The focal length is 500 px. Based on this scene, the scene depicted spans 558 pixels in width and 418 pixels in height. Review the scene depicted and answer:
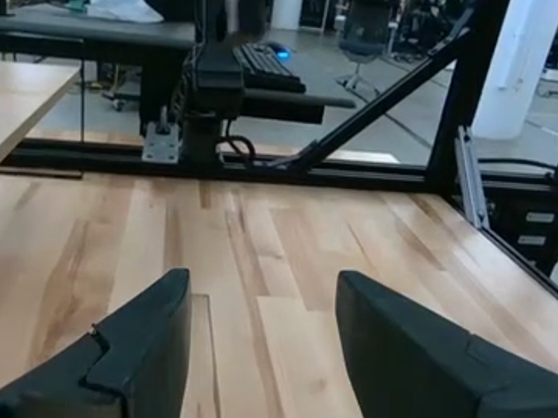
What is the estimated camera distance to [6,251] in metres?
0.47

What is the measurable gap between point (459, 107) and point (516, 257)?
0.23 m

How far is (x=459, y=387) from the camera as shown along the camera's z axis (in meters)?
0.07

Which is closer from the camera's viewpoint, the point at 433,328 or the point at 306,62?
the point at 433,328

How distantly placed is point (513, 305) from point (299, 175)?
0.33m

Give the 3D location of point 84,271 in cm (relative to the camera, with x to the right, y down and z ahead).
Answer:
(-18.7, 6.0, 46.4)

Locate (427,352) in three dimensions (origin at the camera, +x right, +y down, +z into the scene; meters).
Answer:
(0.020, 0.020, 0.072)

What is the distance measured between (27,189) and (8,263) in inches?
6.97

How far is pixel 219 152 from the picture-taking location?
722mm

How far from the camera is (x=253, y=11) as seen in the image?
34.7 centimetres

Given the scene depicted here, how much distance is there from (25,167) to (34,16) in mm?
522

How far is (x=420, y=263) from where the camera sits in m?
0.59

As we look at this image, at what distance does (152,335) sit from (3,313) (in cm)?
39.0

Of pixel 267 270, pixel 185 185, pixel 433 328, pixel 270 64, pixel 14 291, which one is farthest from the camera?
pixel 270 64

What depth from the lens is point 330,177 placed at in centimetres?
75.6

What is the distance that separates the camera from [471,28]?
701 mm

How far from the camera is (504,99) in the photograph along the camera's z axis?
3939 millimetres

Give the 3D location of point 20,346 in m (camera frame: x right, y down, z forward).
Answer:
(-0.199, 0.106, 0.365)

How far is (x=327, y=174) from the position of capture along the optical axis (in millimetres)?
753

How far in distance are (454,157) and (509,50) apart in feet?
11.41

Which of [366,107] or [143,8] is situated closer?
[366,107]

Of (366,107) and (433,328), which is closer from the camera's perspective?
(433,328)

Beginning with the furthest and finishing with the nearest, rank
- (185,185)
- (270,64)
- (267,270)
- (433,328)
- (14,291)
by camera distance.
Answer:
(270,64)
(185,185)
(267,270)
(14,291)
(433,328)
